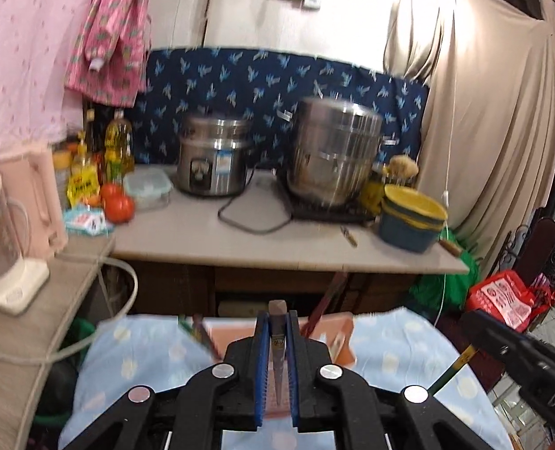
Depth estimate for the spot at (148, 170), please. Tell me briefly.
Answer: Estimated at 1058 mm.
Can you tell me which is farther away, the spot at (441, 47) or the spot at (456, 223)? Tell me briefly.
Answer: The spot at (456, 223).
I'd like the distance from the camera to the spot at (278, 38). Answer in a sentence.
Answer: The depth is 973 mm.
The spot at (377, 195) and the spot at (104, 248): which one is nearer to the camera? Answer in a sentence.
Answer: The spot at (104, 248) is closer.
camera to the spot at (260, 218) distance pls
Tell me briefly.
Answer: About 817 mm.
What's the as-the-crow-flies distance from the spot at (148, 170) to the spot at (377, 195)? Tell me briefly.
Answer: Close to 928 mm.
